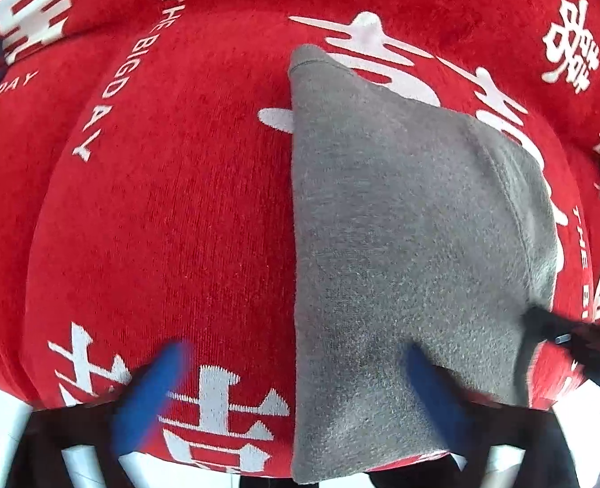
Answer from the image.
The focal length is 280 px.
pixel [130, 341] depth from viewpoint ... 16 cm
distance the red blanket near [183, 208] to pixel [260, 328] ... 10 cm
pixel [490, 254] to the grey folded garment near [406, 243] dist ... 7 cm
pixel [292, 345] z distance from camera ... 17 cm
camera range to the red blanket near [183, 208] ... 18 cm
